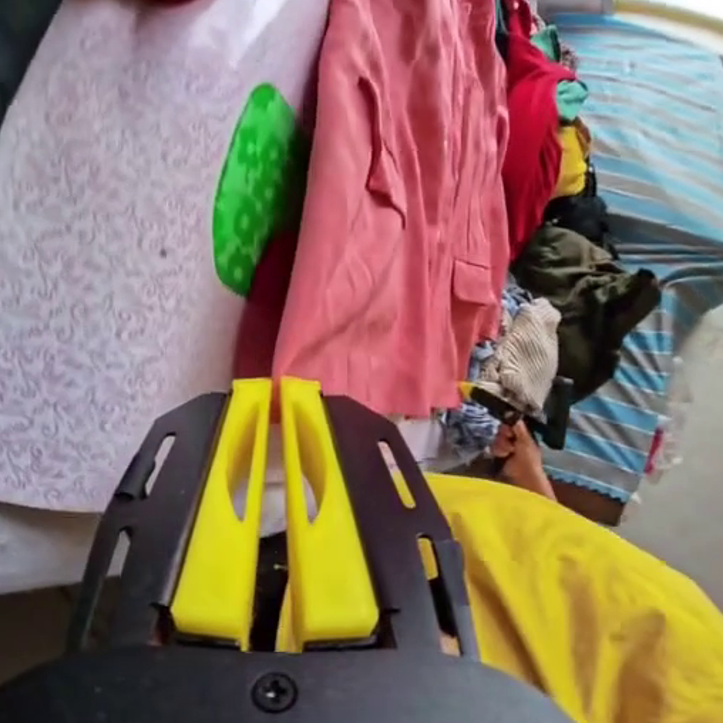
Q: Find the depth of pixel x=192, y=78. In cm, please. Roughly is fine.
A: That's 14 cm.
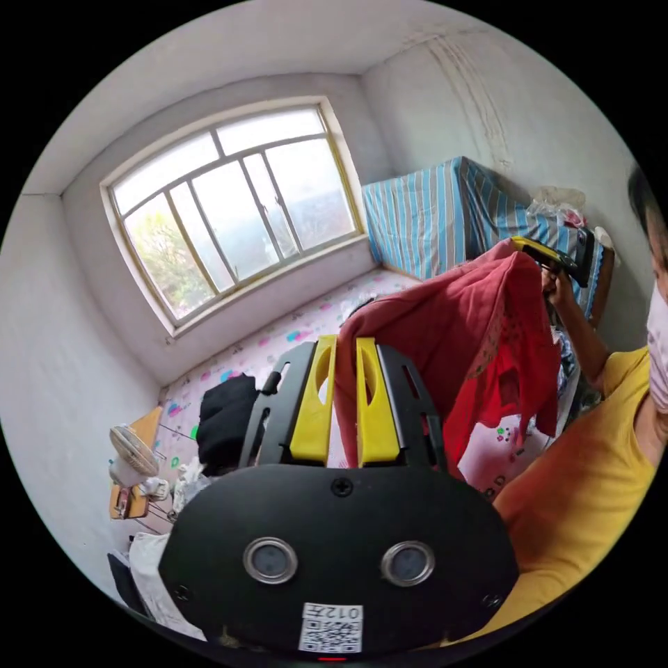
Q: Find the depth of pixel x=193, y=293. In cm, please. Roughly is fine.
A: That's 167 cm.
